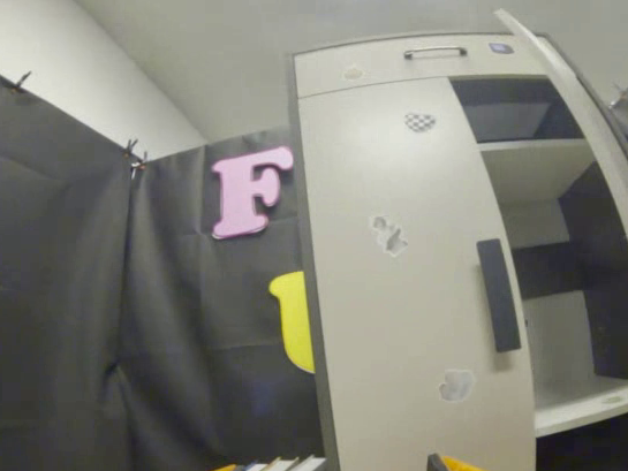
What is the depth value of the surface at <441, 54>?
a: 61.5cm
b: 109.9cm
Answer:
a
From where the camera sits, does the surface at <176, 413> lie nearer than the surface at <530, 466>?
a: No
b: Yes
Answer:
a
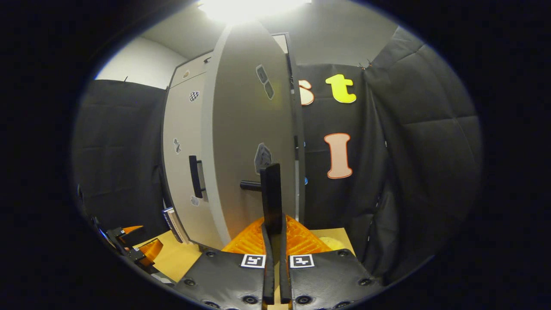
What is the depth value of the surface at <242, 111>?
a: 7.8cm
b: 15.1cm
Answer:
b
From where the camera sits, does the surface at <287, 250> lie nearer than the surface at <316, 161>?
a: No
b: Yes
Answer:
b
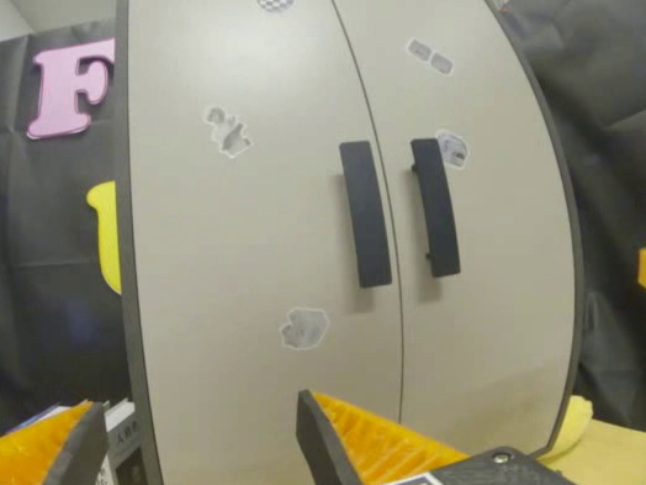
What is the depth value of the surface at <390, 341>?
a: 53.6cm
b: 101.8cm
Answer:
a
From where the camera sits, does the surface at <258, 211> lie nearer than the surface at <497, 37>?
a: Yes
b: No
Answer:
a
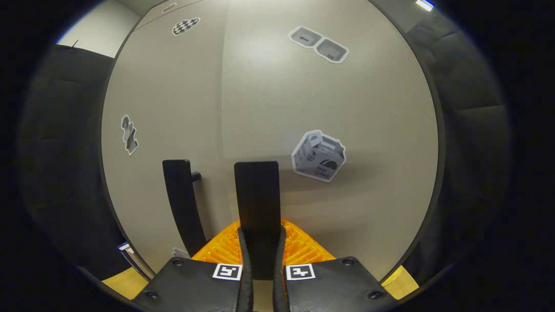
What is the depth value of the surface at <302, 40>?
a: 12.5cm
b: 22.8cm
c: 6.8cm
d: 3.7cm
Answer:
a
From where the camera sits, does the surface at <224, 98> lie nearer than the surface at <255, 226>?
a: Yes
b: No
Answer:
b
